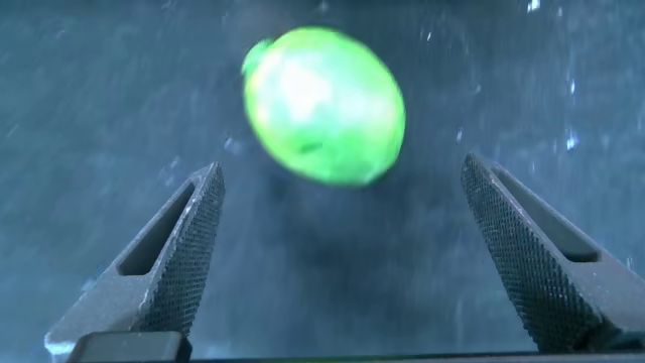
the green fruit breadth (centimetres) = 6.9
